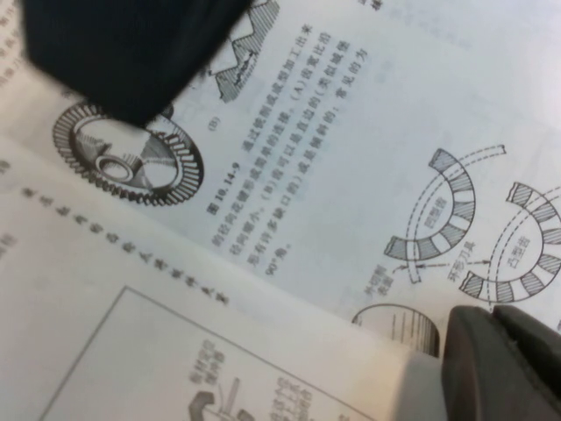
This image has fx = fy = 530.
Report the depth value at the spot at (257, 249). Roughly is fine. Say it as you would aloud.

twelve centimetres

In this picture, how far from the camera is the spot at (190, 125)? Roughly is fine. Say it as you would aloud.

thirteen centimetres

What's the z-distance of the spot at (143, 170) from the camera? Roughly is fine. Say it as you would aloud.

thirteen centimetres

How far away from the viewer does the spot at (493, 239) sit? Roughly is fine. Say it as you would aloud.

twelve centimetres

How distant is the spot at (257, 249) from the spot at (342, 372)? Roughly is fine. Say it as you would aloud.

three centimetres

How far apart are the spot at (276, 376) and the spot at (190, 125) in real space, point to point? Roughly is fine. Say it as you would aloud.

six centimetres

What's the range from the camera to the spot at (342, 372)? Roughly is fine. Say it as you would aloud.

twelve centimetres

